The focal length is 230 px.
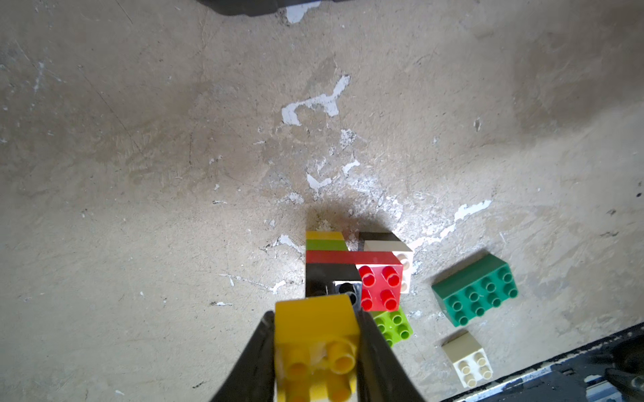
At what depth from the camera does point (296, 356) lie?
0.076m

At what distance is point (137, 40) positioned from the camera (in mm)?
164

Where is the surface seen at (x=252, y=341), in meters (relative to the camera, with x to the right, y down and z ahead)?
(-0.022, 0.045, 0.076)

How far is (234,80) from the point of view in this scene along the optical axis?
0.567 ft

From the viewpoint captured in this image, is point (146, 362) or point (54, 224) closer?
point (54, 224)

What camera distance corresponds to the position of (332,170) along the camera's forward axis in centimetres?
19.0

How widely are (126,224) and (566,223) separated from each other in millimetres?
395

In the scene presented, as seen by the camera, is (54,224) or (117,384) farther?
(117,384)

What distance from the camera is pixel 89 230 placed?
0.613 feet

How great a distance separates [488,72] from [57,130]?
34.2 cm

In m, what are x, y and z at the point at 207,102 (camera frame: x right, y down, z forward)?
(-0.087, -0.069, 0.175)

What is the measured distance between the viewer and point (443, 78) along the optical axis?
0.598ft

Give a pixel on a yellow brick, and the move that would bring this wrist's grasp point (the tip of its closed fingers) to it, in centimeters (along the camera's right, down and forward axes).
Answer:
[315,334], offset (-0.1, -0.5, -1.6)

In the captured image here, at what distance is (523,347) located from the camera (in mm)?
236

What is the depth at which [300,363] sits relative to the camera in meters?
0.077

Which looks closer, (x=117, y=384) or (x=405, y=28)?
(x=405, y=28)

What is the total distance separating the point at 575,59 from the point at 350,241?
23.4cm

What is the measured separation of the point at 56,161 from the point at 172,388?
21.4 centimetres
